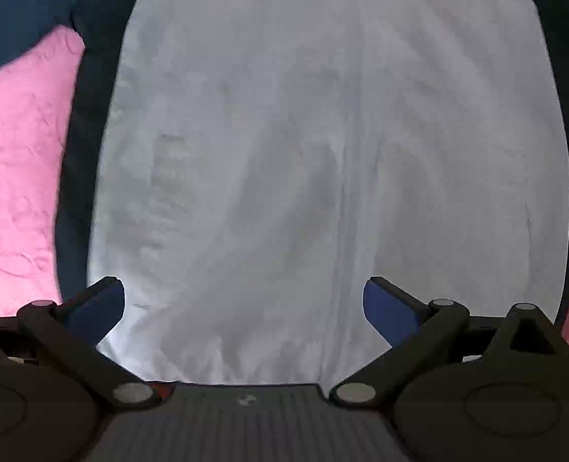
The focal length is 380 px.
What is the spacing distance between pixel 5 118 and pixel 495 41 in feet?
1.38

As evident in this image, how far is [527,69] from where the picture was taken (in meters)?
0.24

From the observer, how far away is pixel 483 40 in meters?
0.24

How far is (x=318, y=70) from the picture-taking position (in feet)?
0.80

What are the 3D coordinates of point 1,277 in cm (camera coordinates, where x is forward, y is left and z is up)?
(25.6, 23.3, -4.6)

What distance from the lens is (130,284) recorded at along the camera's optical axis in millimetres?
243

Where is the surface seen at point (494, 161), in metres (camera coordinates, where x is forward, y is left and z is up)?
(0.232, -0.145, 0.043)

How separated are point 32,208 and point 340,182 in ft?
0.77

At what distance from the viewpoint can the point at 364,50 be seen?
242 millimetres

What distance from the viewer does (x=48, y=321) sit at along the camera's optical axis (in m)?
0.08

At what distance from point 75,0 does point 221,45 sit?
16.4cm

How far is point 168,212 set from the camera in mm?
245

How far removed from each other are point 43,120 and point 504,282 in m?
0.37

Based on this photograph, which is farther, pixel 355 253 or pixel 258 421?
pixel 355 253

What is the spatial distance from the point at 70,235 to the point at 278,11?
8.88 inches

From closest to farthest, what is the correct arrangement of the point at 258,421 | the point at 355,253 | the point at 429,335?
1. the point at 258,421
2. the point at 429,335
3. the point at 355,253

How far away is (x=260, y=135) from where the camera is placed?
0.791ft

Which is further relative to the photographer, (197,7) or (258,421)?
(197,7)

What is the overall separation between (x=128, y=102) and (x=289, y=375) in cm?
22.0

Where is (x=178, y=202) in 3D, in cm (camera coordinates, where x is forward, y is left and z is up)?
(24.4, 6.9, 1.8)

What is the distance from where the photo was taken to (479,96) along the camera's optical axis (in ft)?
0.78

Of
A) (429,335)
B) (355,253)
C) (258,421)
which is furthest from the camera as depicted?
(355,253)
